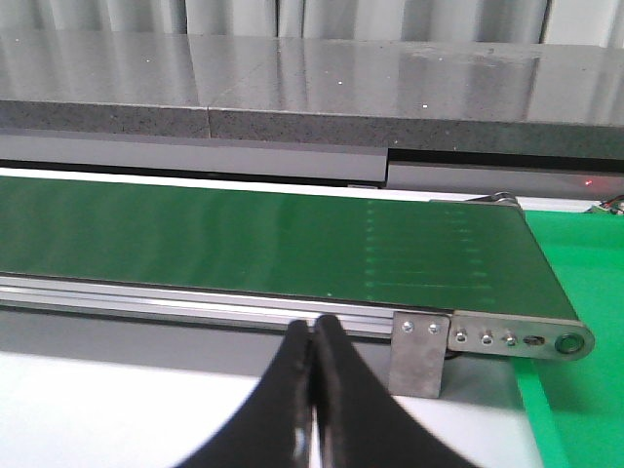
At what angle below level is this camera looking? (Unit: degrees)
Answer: 30
